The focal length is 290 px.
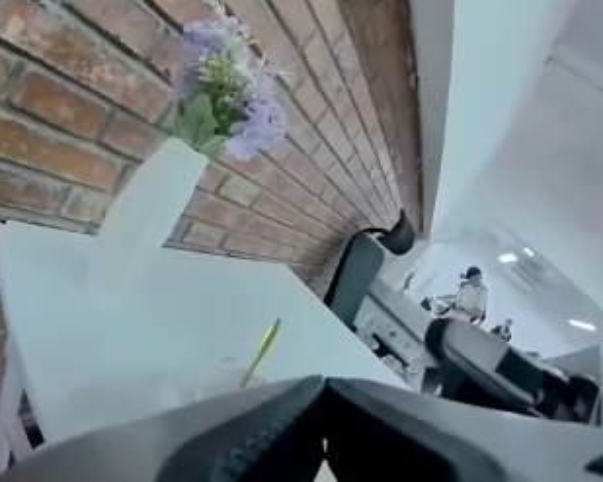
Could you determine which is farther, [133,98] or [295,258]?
[295,258]

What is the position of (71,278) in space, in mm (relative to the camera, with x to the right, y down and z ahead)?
(-290, 48, 323)

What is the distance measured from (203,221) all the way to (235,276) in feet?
0.511

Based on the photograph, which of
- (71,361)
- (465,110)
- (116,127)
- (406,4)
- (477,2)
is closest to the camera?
(71,361)

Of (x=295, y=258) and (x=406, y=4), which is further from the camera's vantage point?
(x=295, y=258)

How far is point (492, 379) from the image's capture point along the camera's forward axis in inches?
6.02

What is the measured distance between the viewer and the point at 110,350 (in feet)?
0.957

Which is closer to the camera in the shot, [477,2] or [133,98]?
[133,98]

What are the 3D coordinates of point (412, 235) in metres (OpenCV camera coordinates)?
(0.523, -0.026, 1.325)

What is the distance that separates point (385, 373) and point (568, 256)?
3235 mm

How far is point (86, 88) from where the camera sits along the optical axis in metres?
0.280

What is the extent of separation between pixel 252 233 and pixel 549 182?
3444 millimetres

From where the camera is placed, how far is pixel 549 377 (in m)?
0.148

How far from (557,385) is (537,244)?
3.586 m

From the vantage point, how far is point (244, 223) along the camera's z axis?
2.291 ft

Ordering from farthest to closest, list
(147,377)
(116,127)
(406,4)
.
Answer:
1. (406,4)
2. (116,127)
3. (147,377)

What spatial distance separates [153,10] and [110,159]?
0.651 feet

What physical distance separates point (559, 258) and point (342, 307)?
2981mm

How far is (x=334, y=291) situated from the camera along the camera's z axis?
3.825 ft

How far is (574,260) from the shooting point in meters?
2.497

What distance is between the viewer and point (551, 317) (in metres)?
3.423

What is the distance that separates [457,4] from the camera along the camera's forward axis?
0.404 m

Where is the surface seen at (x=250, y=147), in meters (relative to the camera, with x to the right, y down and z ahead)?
(-0.052, -0.094, 0.288)
